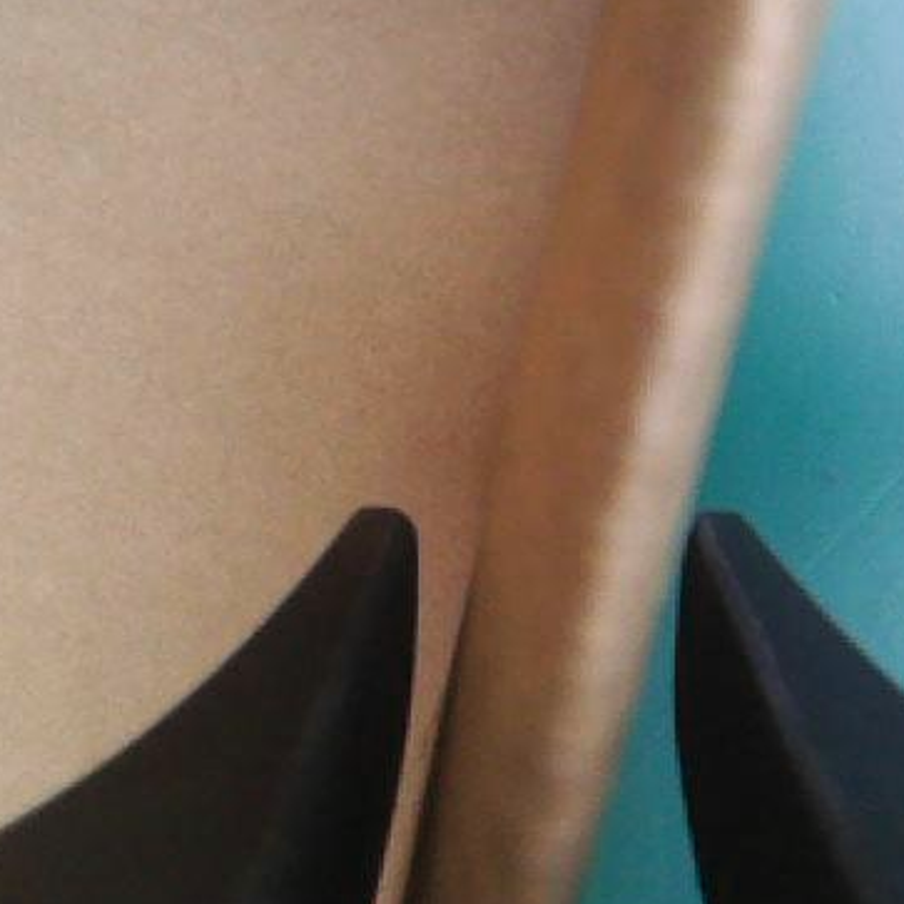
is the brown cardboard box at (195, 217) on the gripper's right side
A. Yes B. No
B
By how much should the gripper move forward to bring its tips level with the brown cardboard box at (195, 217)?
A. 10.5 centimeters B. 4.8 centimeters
B
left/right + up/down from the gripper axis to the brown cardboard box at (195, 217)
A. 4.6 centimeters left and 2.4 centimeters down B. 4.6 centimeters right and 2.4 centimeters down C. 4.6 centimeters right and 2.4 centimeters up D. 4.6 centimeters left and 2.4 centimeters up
D
